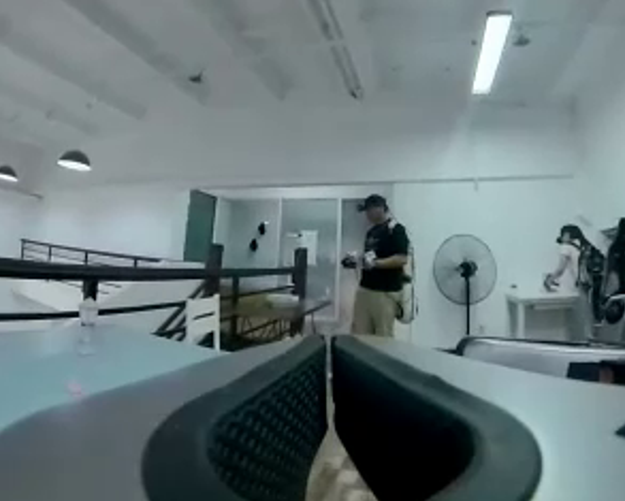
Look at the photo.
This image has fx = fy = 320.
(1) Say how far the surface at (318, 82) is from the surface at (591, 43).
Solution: 3.43 m
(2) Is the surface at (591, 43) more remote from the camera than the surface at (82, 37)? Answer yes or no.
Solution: no
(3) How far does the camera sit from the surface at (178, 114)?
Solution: 5.31 m
